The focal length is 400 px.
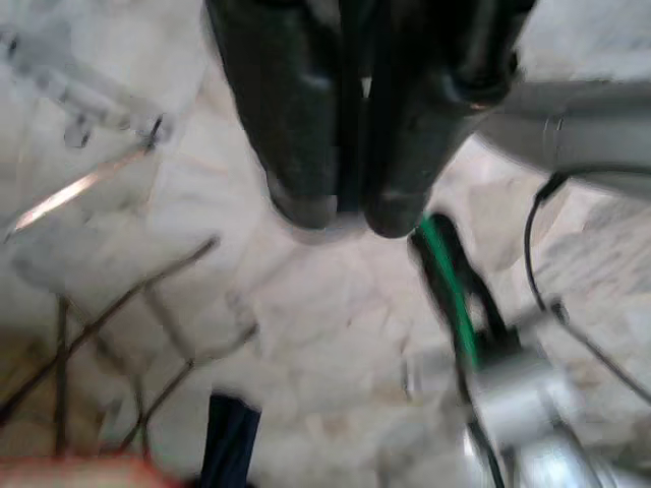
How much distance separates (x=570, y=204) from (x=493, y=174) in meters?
0.269

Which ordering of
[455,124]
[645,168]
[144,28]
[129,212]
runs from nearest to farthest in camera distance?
[455,124] → [645,168] → [144,28] → [129,212]

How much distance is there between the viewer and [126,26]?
83.2 cm

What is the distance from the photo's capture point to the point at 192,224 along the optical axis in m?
1.125

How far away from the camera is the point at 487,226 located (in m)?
1.141

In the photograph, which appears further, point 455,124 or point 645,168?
point 645,168

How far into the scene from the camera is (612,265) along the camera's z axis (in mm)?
1269

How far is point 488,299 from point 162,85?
0.868 meters

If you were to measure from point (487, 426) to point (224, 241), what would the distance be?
101.4cm

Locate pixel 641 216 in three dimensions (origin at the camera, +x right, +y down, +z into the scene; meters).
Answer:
(0.908, -0.099, 1.142)

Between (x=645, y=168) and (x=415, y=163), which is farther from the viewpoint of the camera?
(x=645, y=168)

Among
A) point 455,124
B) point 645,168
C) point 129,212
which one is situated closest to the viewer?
point 455,124

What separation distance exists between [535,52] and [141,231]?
1.077 meters

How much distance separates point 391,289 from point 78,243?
949 millimetres

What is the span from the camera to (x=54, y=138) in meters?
0.958

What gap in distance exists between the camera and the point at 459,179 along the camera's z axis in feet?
3.415

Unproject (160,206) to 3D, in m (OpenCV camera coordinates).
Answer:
(-0.441, -0.118, 1.084)

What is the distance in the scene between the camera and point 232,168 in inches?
39.98

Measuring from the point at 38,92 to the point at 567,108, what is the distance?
40.87 inches

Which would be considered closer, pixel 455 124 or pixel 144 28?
pixel 455 124

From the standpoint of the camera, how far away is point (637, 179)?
0.889ft

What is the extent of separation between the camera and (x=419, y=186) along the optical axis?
75mm

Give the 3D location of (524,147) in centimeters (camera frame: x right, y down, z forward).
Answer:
(18.7, -9.6, 37.4)
